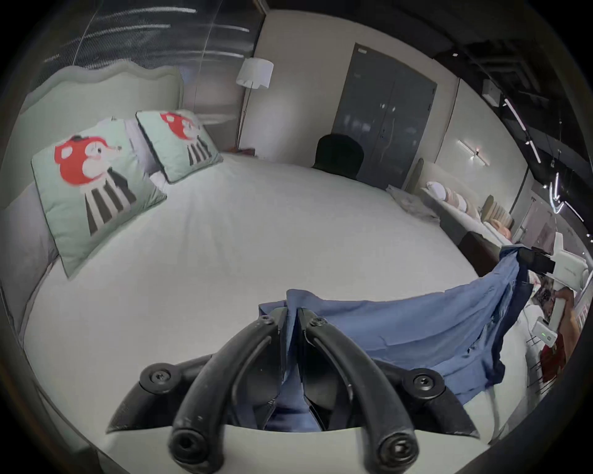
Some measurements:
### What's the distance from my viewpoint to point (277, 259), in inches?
15.4 inches

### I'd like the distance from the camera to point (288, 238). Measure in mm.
461 millimeters

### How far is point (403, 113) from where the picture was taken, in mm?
1891 millimeters

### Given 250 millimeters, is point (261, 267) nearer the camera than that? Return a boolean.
false

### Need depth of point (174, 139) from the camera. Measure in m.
0.566 meters

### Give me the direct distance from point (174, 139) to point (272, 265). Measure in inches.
28.2 inches

